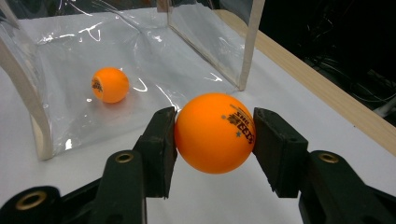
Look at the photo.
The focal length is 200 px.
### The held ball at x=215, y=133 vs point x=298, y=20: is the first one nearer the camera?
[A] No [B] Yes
B

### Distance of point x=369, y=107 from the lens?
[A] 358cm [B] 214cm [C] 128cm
C

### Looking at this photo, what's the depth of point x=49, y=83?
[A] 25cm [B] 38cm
A

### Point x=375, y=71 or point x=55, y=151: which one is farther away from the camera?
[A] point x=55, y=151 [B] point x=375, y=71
B

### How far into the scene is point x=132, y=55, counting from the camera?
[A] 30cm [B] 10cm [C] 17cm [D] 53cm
A

